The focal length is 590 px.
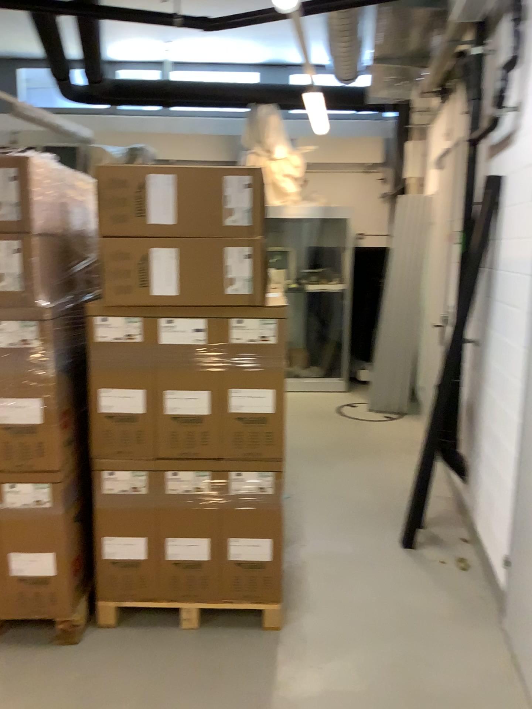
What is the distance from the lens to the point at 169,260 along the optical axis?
2.21 meters

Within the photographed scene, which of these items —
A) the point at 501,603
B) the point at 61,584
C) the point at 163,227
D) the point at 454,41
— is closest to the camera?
the point at 163,227

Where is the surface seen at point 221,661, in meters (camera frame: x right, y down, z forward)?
(-0.17, 1.22, 2.29)

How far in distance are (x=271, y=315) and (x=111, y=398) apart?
71 cm

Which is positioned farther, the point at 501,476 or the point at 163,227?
the point at 501,476

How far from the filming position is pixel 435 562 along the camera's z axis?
300cm

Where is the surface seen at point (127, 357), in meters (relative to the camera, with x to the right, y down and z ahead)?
(-0.53, 0.04, 2.29)

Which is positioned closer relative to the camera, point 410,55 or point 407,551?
point 407,551

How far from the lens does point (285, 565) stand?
2.95m

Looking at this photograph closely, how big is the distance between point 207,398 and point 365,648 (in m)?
1.19

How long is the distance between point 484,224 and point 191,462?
6.72 ft

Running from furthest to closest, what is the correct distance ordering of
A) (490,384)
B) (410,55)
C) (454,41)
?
(410,55)
(454,41)
(490,384)

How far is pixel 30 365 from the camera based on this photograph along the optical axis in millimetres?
2156

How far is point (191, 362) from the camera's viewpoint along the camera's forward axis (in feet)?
7.48

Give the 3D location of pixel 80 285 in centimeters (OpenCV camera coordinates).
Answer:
(-73, -24, 232)

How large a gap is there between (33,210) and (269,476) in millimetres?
1350

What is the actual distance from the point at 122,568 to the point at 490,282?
7.61 ft

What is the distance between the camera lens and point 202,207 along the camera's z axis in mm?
2176

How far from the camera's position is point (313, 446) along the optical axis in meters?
4.68

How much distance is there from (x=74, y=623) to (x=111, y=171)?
1.81 metres

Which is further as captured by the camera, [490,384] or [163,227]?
[490,384]

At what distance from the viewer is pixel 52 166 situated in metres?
2.23

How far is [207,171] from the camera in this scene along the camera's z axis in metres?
2.16
